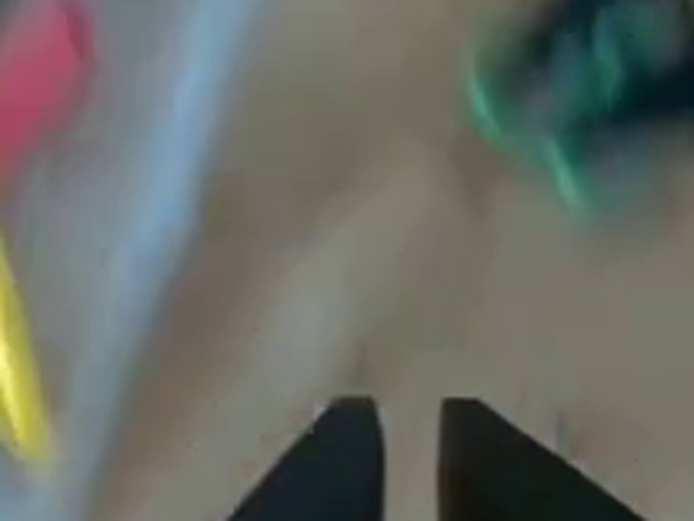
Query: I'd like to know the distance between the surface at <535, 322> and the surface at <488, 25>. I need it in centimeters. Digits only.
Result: 10.8
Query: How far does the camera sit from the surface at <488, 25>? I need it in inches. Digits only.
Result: 15.4
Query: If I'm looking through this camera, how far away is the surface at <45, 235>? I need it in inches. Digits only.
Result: 13.1
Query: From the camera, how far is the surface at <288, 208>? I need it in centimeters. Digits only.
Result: 35.7
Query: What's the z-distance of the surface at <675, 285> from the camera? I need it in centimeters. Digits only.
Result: 39.4
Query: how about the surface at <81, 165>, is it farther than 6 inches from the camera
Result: yep
